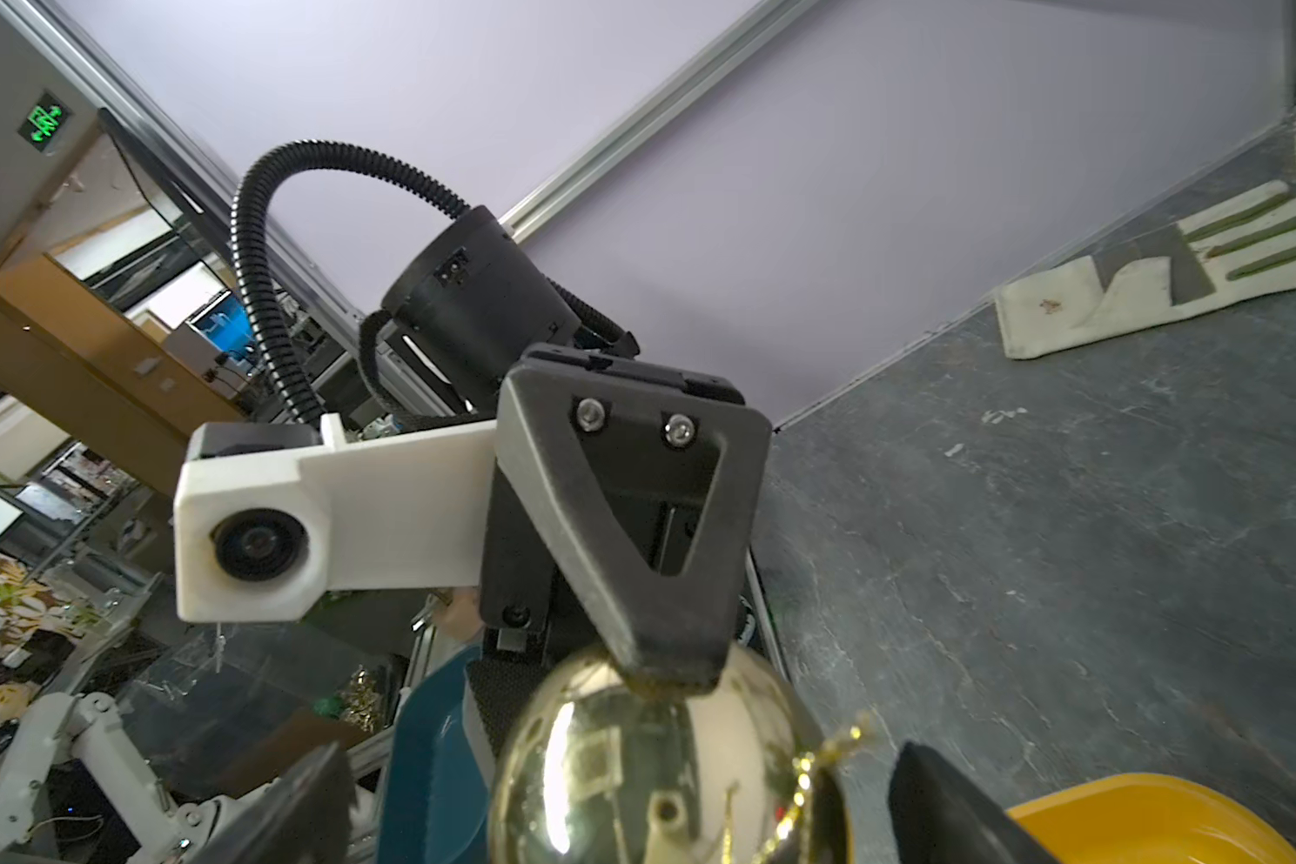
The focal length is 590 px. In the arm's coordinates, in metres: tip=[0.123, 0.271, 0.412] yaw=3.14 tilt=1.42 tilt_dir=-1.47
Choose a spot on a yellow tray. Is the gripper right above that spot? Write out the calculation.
Yellow tray: at (1171, 852)
Where the gripper would land: (620, 785)
Error right in the picture ≈ 0.103 m
Error up in the picture ≈ 0.092 m (as if seen from straight overhead; perspective puts the point's pixel below the landing spot)
Picture right, in the arm's axes = (cos(yaw), sin(yaw)) = (cos(3.14), sin(3.14)) = (-1.000, 0.002)
Picture up, in the arm's axes = (-sin(yaw), cos(yaw)) = (-0.002, -1.000)
Move = error right · picture right + error up · picture up = 0.103 · (-1.000, 0.002) + 0.092 · (-0.002, -1.000) = (-0.103, -0.092) m
Goal = tip + move = (0.123, 0.271) + (-0.103, -0.092) = (0.020, 0.179) m
Length of the move = √((-0.103)² + (-0.092)²) = 0.138 m
Lined up (within 0.02 m)? 0.138 ≥ 0.02, so no
